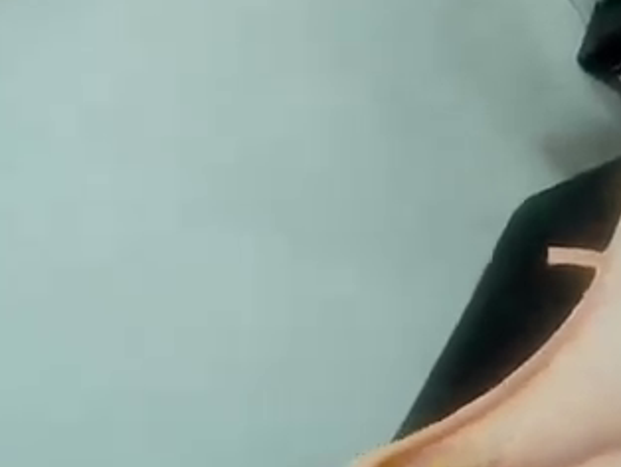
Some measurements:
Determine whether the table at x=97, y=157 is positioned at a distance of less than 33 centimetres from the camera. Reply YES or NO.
NO
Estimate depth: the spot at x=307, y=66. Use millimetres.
781 millimetres
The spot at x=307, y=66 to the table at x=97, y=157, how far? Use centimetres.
42.3 centimetres
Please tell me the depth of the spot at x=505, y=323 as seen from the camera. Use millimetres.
578 millimetres
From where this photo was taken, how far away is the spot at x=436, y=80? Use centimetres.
87.1 centimetres
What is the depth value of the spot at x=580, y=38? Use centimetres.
117.4 centimetres
